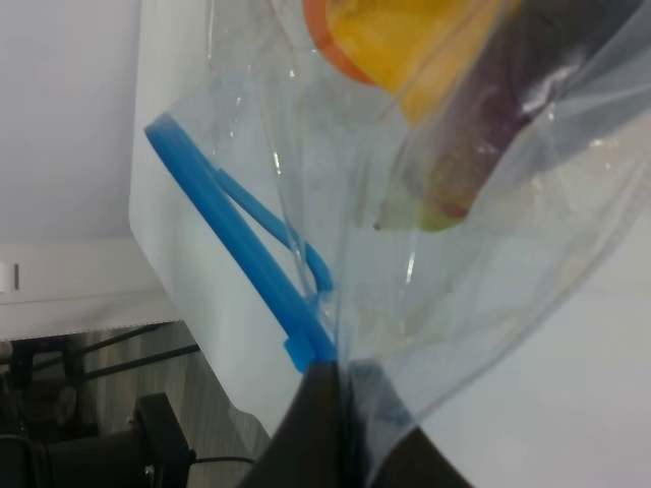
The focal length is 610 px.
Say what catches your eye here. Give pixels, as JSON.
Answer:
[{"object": "bag", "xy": [468, 264]}, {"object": "strip", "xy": [239, 239]}]

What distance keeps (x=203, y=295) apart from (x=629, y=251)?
44.4 centimetres

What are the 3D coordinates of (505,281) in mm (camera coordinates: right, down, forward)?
(83, 15, 281)

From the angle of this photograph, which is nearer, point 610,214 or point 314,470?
point 314,470

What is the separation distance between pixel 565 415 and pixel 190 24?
0.507 m

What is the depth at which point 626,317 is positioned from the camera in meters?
0.235

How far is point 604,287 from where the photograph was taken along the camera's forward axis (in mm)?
242

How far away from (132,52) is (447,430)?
654mm

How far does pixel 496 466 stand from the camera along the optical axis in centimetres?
29.5

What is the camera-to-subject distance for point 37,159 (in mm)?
825

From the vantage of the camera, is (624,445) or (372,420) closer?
(372,420)

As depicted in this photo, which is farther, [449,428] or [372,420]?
[449,428]

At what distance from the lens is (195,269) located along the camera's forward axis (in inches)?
24.60

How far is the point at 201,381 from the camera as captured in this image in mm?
2175

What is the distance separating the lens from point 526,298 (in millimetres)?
276

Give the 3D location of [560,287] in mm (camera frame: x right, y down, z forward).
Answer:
(101, 17, 261)

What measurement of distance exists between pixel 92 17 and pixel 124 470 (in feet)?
1.708

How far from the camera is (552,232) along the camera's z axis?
26.3 centimetres
